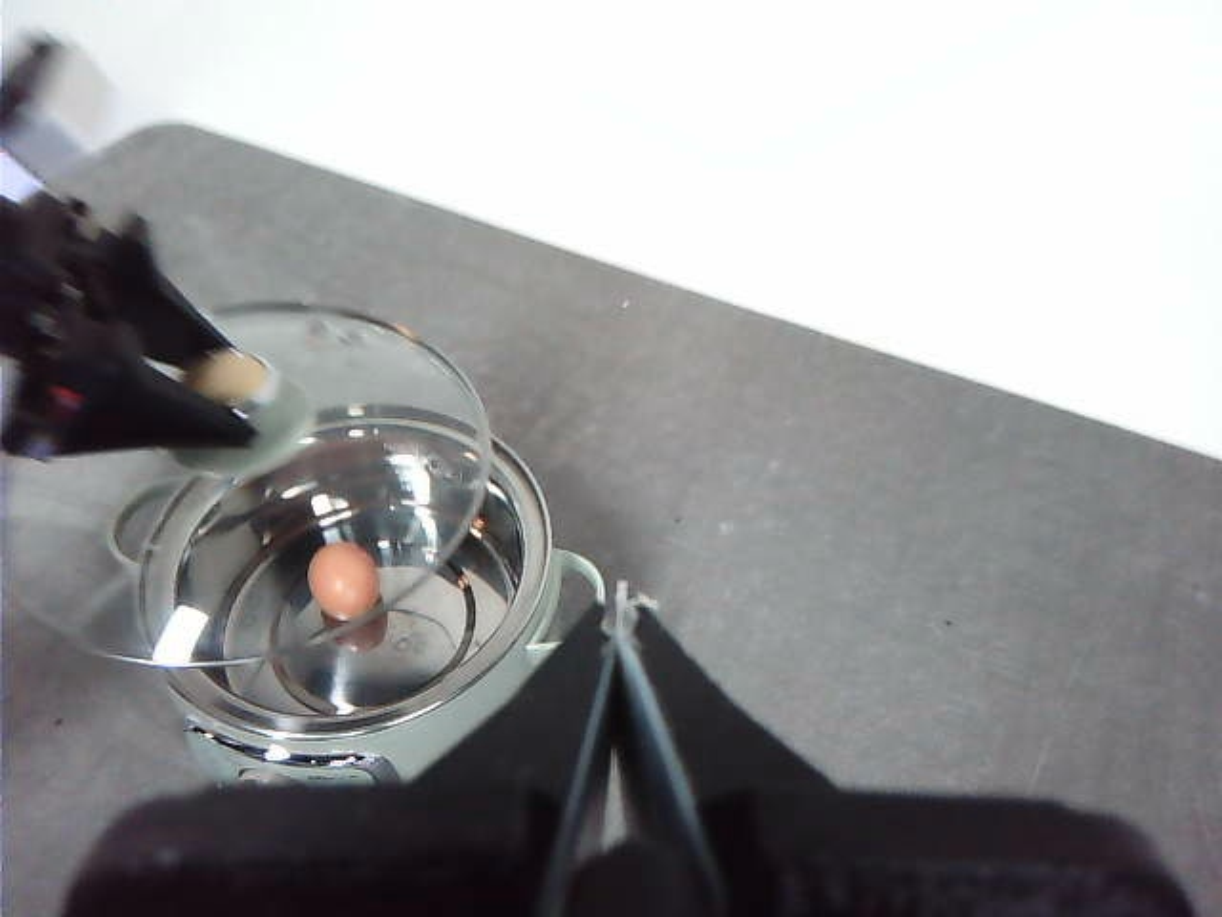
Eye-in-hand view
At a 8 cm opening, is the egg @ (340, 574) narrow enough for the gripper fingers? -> yes
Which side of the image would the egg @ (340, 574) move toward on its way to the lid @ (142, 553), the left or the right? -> left
